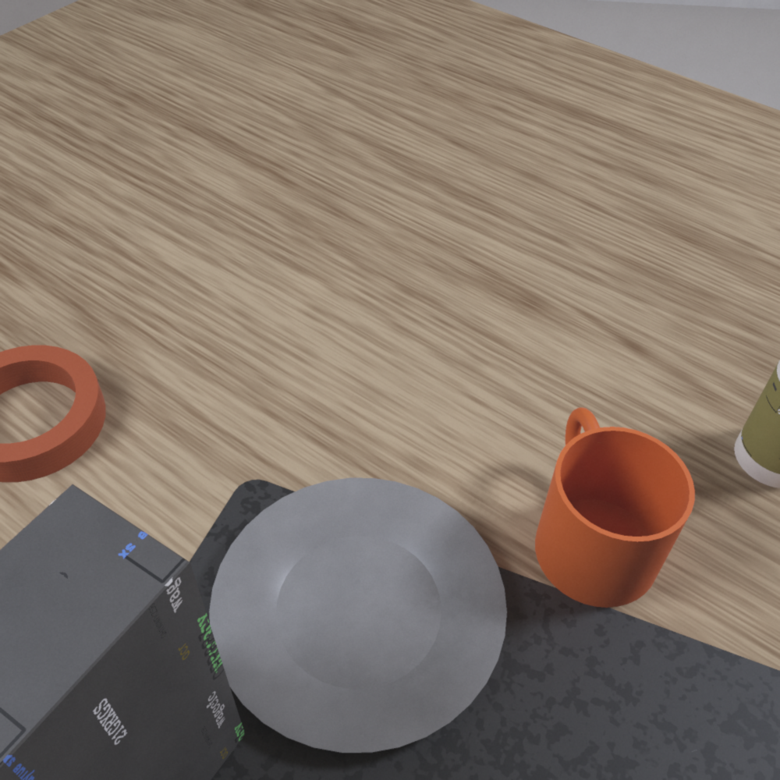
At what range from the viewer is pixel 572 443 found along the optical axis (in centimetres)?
51.5

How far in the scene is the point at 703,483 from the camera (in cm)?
59.6

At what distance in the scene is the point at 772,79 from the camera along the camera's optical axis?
8.349 ft

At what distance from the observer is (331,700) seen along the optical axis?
1.584ft

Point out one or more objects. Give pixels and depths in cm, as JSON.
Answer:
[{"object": "plate", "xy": [358, 615], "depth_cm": 52.2}]

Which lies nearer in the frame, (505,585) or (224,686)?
(224,686)

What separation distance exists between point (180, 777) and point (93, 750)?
4.14 inches

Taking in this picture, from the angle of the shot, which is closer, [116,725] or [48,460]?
[116,725]

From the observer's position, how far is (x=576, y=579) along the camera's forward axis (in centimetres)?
52.0

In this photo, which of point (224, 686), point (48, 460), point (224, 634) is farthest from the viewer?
point (48, 460)

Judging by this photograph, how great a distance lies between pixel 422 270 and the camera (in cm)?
73.4

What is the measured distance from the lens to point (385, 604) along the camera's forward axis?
0.527 meters

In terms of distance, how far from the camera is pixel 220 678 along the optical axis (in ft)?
1.342

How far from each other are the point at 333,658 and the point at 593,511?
7.83 inches

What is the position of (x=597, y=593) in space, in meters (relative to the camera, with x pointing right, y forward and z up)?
(0.126, 0.521, -0.124)

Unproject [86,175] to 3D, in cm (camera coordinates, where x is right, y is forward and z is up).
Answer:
(-28.8, 81.1, 20.3)

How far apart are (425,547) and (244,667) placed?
13.4 centimetres

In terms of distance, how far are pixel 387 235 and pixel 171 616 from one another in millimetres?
490
